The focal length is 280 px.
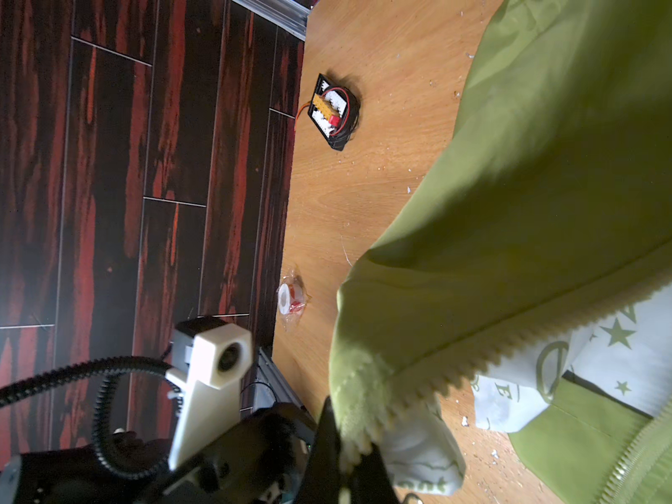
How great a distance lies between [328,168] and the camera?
475 mm

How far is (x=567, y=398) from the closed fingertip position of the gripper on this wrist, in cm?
16.9

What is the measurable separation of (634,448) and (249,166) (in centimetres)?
67.5

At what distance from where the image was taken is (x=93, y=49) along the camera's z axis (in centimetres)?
48.7

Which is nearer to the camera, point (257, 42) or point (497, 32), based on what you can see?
point (497, 32)

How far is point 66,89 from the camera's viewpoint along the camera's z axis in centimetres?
47.7

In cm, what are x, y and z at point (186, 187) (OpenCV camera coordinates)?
(-30.9, -12.4, 58.6)

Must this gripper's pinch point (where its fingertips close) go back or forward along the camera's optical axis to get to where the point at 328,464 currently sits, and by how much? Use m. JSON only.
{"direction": "back", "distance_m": 0.030}

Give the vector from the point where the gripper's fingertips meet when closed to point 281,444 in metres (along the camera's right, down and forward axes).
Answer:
(-0.043, 0.090, 0.125)

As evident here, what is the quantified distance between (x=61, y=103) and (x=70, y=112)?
0.015 m

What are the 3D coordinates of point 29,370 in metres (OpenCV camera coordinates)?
(-0.529, 0.191, 0.495)

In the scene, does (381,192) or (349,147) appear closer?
(381,192)

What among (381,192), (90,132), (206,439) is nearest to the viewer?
(206,439)

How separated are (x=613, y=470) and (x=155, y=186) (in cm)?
69.2

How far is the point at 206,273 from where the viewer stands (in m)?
0.627

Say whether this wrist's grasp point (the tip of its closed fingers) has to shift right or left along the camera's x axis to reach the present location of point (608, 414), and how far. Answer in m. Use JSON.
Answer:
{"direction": "right", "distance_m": 0.159}

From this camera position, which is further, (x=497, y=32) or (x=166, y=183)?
(x=166, y=183)

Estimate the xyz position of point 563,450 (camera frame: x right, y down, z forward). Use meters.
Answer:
(0.143, 0.117, 0.175)

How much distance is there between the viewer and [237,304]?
671 mm

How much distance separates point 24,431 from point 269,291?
0.474 meters

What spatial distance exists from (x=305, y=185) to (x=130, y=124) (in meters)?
0.339

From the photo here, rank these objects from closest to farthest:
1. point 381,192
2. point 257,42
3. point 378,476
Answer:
point 378,476
point 381,192
point 257,42

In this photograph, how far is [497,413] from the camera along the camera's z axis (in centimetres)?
17.9

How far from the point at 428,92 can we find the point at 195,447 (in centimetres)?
36.2

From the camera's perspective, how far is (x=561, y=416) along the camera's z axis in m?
0.176

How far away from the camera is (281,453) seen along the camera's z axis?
0.220 m

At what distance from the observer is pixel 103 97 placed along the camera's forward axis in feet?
1.647
